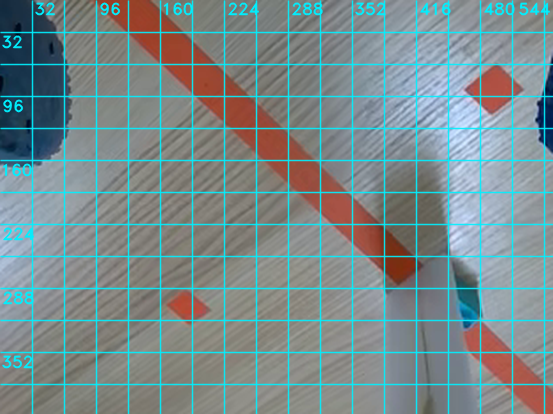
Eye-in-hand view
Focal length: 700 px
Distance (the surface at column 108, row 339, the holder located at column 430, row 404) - 215 mm.
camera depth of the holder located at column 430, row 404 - 311 mm.
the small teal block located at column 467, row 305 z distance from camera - 371 mm.
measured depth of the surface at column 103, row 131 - 359 mm.
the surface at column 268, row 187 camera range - 365 mm.
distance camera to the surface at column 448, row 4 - 299 mm.
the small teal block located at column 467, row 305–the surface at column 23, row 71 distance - 308 mm.
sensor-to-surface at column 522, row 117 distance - 324 mm.
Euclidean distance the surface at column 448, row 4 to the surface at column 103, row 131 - 181 mm.
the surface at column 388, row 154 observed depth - 345 mm.
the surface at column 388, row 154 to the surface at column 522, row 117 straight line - 68 mm.
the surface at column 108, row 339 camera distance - 442 mm.
